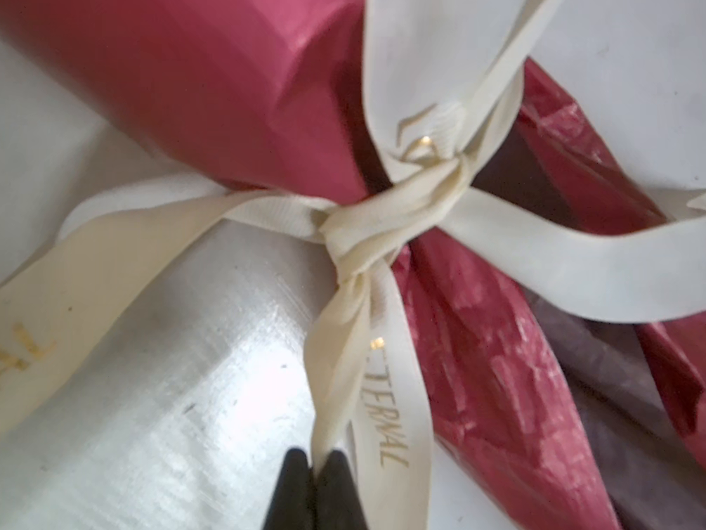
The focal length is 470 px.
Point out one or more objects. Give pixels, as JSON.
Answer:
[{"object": "ribbon", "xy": [381, 221]}]

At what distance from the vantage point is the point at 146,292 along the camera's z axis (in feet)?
0.38

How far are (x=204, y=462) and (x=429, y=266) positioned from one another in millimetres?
80

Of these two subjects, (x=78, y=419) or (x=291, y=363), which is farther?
(x=291, y=363)

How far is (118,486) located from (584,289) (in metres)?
0.13

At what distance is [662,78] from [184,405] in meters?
0.21

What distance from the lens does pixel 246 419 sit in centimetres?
13.7

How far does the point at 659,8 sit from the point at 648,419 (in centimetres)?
14.1

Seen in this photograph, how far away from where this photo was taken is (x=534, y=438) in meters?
0.14

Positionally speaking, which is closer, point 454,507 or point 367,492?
point 367,492

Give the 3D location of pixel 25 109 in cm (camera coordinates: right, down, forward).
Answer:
(-7.2, -3.2, 9.5)

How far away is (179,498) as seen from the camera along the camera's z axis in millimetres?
133

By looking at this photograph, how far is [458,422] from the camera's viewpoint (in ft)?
0.47

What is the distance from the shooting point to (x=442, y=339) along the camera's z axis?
0.454 ft

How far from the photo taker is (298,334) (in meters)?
0.14

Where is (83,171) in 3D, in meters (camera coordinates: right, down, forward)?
(-0.063, -0.020, 0.103)

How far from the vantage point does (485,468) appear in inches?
5.84

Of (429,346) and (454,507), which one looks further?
(454,507)
